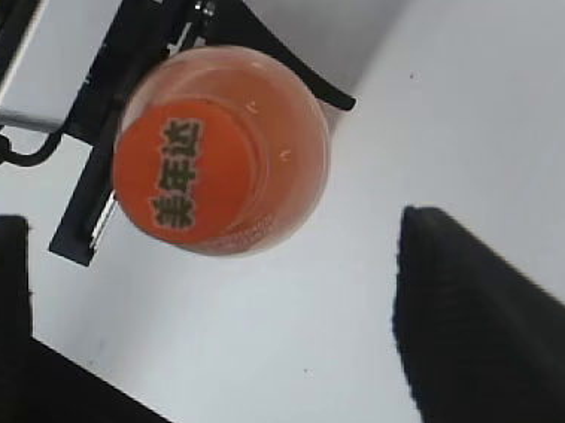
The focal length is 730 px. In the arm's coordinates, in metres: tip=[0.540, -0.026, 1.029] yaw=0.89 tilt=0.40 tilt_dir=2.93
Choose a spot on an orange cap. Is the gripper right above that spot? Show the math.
Orange cap: pixel (187, 170)
Where the gripper would land: (239, 229)
Offset right in the picture ≈ -0.011 m
Offset up in the picture ≈ 0.012 m
Picture right, in the arm's axes = (cos(yaw), sin(yaw)) = (cos(0.89), sin(0.89)) = (0.629, 0.777)
Picture up, in the arm's axes = (-sin(yaw), cos(yaw)) = (-0.777, 0.629)
Move = offset right × picture right + offset up × picture up = -0.011 × (0.629, 0.777) + 0.012 × (-0.777, 0.629) = (-0.016, -0.001) m
New position = tip + move = (0.540, -0.026) + (-0.016, -0.001) = (0.524, -0.027) m
Distance to move = √((-0.016)² + (-0.001)²) = 0.016 m
Lined up (within 0.02 m)? 0.016 < 0.02, so yes
